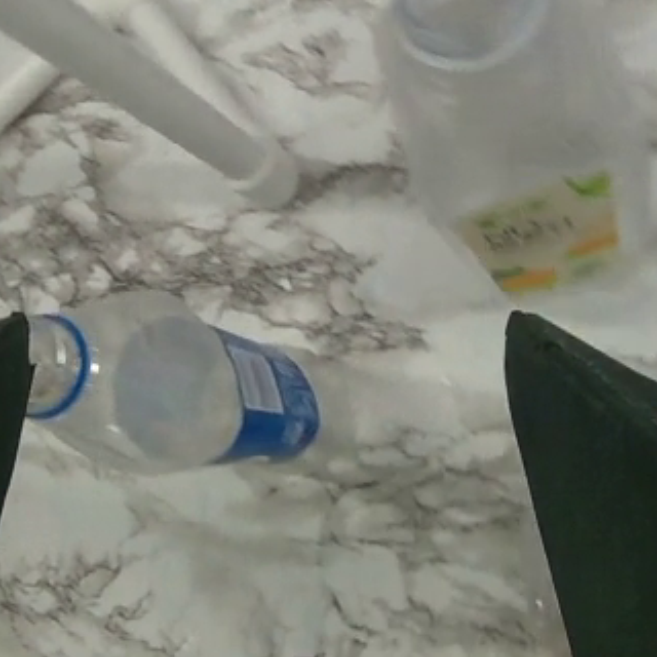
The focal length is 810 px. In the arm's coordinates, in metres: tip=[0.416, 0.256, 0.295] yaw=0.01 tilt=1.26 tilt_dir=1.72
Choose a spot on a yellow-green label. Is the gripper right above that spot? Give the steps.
Yellow-green label: pixel (538, 241)
Where the gripper would land: (519, 454)
Offset right in the image: about 0.034 m
Offset up in the image: about 0.064 m
Image right, in the arm's axes = (cos(yaw), sin(yaw)) = (cos(0.01), sin(0.01)) = (1.000, 0.010)
Image up, in the arm's axes = (-sin(yaw), cos(yaw)) = (-0.010, 1.000)
Move = offset right * image right + offset up * image up = 0.034 * (1.000, 0.010) + 0.064 * (-0.010, 1.000) = (0.033, 0.064) m
Goal = tip + move = (0.416, 0.256) + (0.033, 0.064) = (0.449, 0.320) m
Distance to move = sqrt(0.033^2 + 0.064^2) = 0.072 m
Lined up (within 0.02 m)? 0.072 >= 0.02, so no
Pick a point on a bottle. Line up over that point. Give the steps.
Bottle: pixel (146, 389)
Where the gripper would land: (519, 454)
Offset right in the image: about -0.083 m
Offset up in the image: about 0.009 m
Image right, in the arm's axes = (cos(yaw), sin(yaw)) = (cos(0.01), sin(0.01)) = (1.000, 0.010)
Image up, in the arm's axes = (-sin(yaw), cos(yaw)) = (-0.010, 1.000)
Move = offset right * image right + offset up * image up = -0.083 * (1.000, 0.010) + 0.009 * (-0.010, 1.000) = (-0.083, 0.008) m
Goal = tip + move = (0.416, 0.256) + (-0.083, 0.008) = (0.333, 0.264) m
Distance to move = sqrt((-0.083)^2 + 0.008^2) = 0.083 m
Lined up before the move (within 0.02 m)? 0.083 >= 0.02, so no
